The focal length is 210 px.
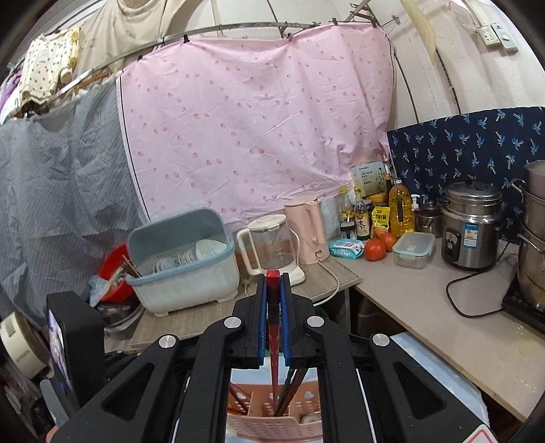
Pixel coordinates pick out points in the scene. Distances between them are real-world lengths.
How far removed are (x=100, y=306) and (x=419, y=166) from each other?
5.265 feet

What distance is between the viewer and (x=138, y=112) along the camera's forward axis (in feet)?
2.167

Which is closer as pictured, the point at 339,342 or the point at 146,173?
the point at 339,342

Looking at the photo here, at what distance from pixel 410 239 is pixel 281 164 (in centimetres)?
61.4

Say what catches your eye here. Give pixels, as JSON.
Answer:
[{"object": "holder", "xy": [273, 426]}, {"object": "red chopstick", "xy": [273, 344]}]

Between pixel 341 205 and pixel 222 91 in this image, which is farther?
pixel 341 205

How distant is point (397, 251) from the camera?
637 mm

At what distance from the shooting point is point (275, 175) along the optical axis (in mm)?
891

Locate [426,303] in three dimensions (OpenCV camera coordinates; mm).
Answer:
(420, 203, 443)

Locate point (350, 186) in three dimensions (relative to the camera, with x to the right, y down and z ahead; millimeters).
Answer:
(389, -219, 1019)

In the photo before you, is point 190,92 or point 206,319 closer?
point 206,319

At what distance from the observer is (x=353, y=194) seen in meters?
1.006

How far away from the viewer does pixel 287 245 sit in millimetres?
737

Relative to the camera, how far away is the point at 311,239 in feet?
2.547

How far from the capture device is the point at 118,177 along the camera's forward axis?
2.317 feet

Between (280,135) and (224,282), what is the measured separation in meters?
0.638

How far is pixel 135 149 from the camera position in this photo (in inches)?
27.57

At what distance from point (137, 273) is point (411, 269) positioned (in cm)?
95.6
